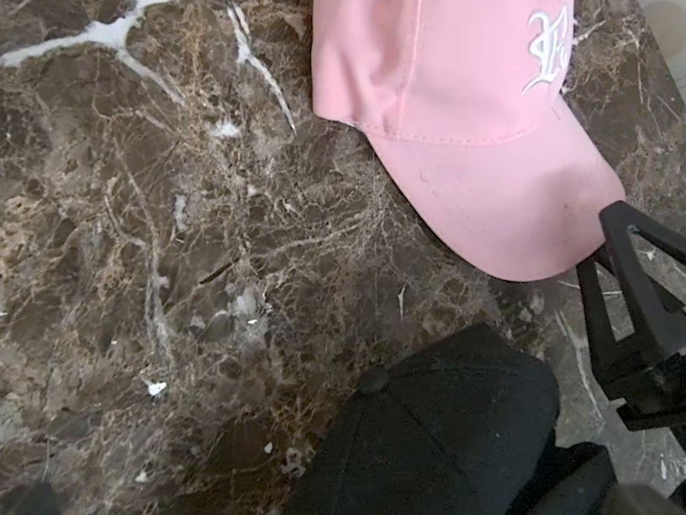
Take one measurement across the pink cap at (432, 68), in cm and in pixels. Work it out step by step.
Physical size ≈ 14.4 cm
Edge pixels: (314, 95), (573, 36)
Size in pixels = √((573 - 314)² + (95 - 36)²) = 266 px
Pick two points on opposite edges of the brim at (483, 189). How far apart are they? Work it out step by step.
Physical size ≈ 11.1 cm
Edge pixels: (431, 227), (578, 122)
Size in pixels = √((578 - 431)² + (227 - 122)²) = 181 px
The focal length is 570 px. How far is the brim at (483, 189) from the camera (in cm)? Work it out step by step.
Distance from the camera = focal length · physical size / size in pixels = 570 · 11.1 / 181 = 35.0 cm
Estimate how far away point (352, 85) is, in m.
0.302
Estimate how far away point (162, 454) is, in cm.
22.9
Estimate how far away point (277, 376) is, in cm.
26.3
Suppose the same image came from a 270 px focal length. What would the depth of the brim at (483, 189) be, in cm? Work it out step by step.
Distance from the camera = focal length · physical size / size in pixels = 270 · 11.1 / 181 = 16.6 cm
